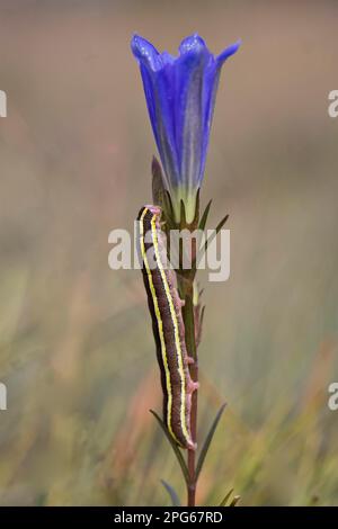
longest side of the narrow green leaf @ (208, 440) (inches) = 0.5
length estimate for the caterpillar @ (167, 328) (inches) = 1.7
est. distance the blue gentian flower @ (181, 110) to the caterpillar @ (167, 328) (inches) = 1.5
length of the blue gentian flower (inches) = 1.2
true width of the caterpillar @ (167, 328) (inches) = 0.2
